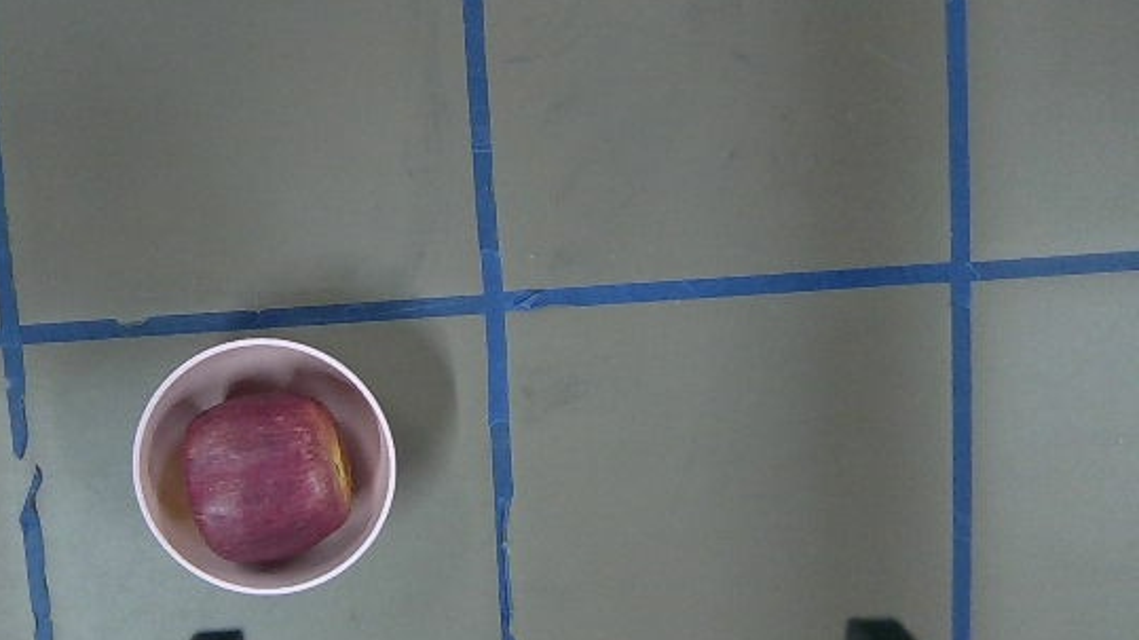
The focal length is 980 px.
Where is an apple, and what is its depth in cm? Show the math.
Pixel: (267, 469)
Endpoints: (239, 395), (294, 557)
Span in the image = √((294 - 239)² + (557 - 395)²) = 171 px
Actual span ≈ 7.9 cm
Distance from the camera = focal length × actual span / span in the image = 980 × 7.9 / 171 = 45.3 cm
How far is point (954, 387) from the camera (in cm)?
50.2
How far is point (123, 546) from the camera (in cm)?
50.8
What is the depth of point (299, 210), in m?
0.490
